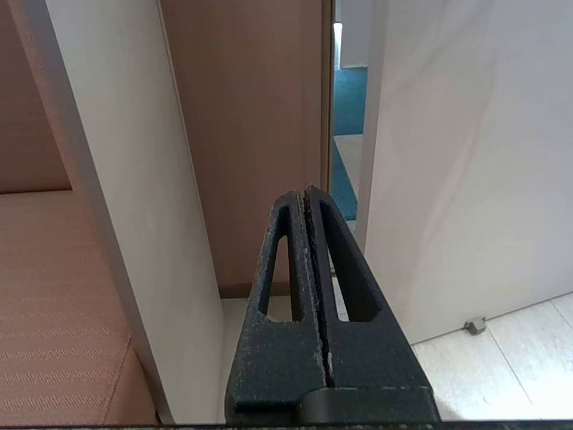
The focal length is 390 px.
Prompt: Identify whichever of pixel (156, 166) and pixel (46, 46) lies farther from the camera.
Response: Pixel (156, 166).

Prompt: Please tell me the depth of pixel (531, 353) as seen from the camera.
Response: 35.6 inches.

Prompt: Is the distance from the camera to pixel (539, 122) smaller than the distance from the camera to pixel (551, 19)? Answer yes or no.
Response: No.

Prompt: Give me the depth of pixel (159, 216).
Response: 22.7 inches.

